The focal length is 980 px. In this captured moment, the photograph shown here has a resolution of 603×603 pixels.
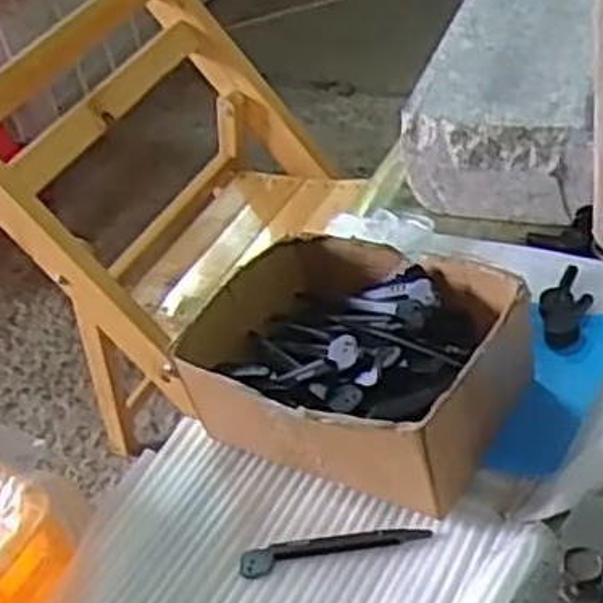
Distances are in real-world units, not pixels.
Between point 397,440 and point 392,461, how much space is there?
1.4cm

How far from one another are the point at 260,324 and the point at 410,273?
0.09 meters

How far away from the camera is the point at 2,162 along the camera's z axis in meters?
0.98

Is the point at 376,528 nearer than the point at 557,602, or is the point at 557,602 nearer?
the point at 557,602

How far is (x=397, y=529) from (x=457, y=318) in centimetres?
12.0

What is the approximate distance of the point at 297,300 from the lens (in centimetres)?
58.7

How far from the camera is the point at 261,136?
3.989ft

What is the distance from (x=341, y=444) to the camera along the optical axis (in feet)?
1.55

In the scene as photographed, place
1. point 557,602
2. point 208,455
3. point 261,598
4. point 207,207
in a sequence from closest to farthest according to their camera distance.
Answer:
point 557,602 < point 261,598 < point 208,455 < point 207,207

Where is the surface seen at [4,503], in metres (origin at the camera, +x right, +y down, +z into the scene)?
(-0.156, 0.107, 0.519)

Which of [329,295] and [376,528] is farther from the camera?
[329,295]

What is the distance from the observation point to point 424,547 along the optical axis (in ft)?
1.57

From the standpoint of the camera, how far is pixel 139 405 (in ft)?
4.28

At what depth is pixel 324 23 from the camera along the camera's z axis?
2.05 m

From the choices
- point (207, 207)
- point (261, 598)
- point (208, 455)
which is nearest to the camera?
point (261, 598)

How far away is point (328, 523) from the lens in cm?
50.8

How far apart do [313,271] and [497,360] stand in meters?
0.15

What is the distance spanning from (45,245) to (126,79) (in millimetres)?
241

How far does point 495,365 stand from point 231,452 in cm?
16.4

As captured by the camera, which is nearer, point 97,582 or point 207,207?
point 97,582

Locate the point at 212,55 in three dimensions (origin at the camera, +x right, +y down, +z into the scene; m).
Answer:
(-0.104, -0.290, 1.189)

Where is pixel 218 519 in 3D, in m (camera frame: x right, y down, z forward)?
(-0.045, 0.119, 0.527)

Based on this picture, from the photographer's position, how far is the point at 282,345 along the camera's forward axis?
555 mm
